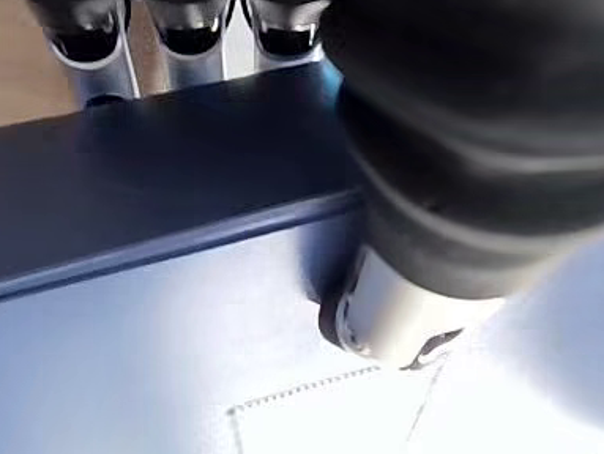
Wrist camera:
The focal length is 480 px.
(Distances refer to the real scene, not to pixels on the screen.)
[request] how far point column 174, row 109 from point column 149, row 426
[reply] Approx. 3.2 inches
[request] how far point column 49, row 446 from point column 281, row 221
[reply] Approx. 3.4 inches
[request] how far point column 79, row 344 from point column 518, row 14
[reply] Approx. 3.3 inches
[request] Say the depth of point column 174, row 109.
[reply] Approx. 4.0 inches
